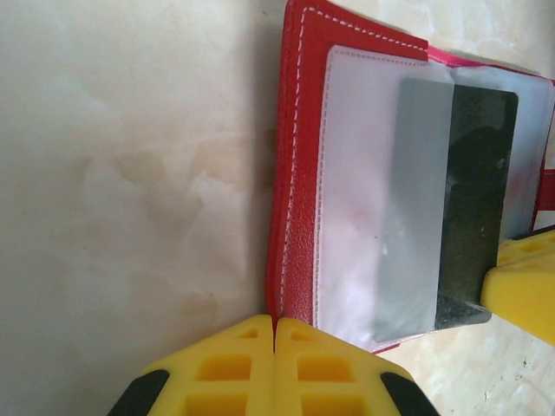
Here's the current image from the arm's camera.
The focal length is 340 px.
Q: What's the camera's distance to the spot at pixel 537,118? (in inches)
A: About 5.9 in
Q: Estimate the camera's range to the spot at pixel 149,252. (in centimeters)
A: About 7.6 cm
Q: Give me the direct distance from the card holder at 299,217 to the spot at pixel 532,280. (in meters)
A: About 0.089 m
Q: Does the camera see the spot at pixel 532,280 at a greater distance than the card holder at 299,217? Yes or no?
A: Yes
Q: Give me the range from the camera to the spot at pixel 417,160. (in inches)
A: About 4.2 in
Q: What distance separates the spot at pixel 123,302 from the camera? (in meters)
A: About 0.075 m
